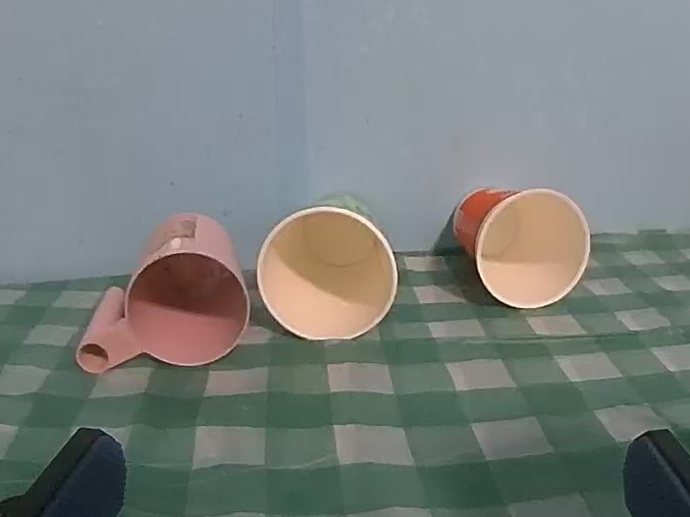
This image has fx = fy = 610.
**With 12 o'clock as straight ahead, which is closer to the direction of the pink mug for a viewer in front of the camera looking back at it: 3 o'clock or 9 o'clock?**
3 o'clock

**If the column index for the pink mug were accidentally copied from the orange paper cup located at 530,243, would it be too large or too small, with columns numbered left to right?**
Too large

**Between the claim that the orange paper cup located at 530,243 is further left than the green-patterned paper cup located at 323,270 and the claim that the green-patterned paper cup located at 323,270 is further left than the orange paper cup located at 530,243, which is correct, the second claim or the first claim?**
The second claim

